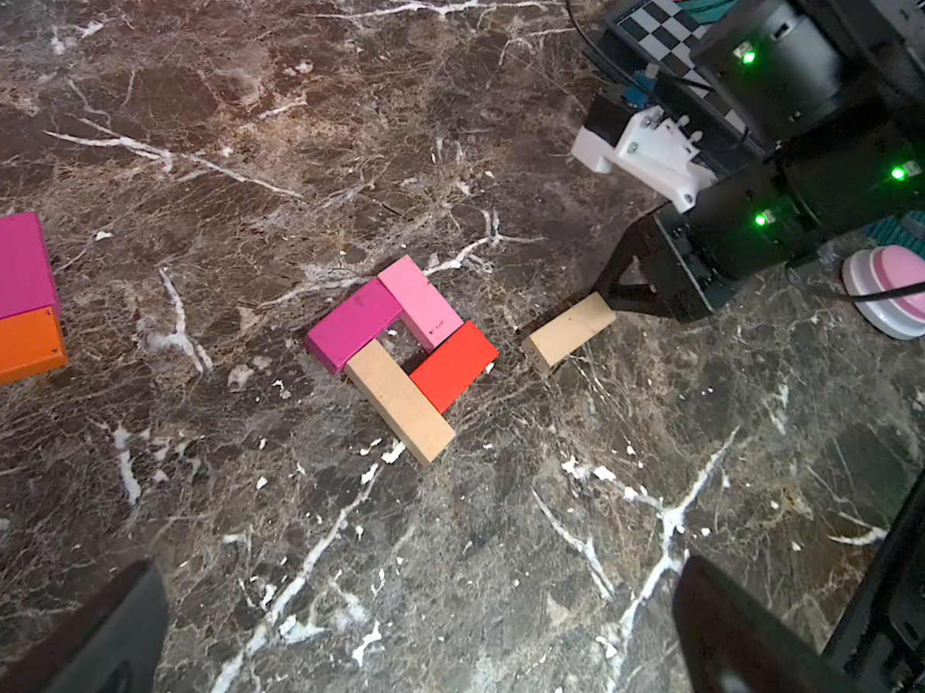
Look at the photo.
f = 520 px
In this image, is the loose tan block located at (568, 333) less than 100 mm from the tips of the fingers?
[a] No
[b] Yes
a

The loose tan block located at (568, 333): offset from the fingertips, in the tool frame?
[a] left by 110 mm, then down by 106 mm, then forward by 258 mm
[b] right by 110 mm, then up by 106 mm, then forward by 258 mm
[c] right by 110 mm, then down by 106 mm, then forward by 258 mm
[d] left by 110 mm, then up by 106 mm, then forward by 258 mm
c

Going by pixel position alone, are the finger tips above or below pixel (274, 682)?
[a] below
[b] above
b

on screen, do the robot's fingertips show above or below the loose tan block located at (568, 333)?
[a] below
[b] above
a

